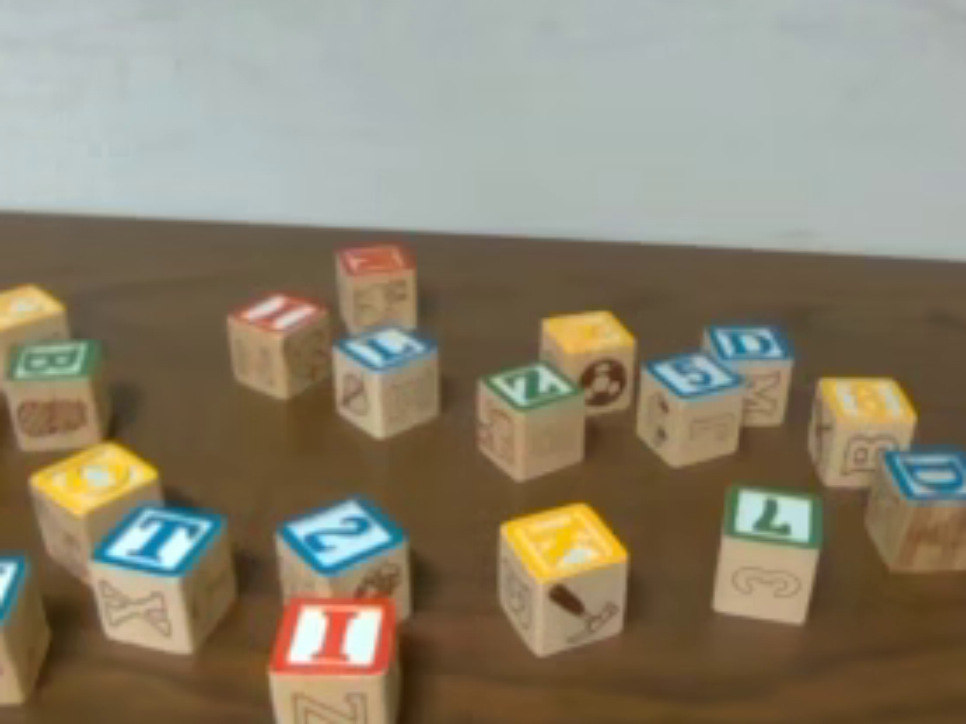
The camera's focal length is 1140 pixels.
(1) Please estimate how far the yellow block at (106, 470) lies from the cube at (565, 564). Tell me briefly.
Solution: roughly 15.0 centimeters
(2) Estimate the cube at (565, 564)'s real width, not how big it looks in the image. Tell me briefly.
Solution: roughly 3.8 centimeters
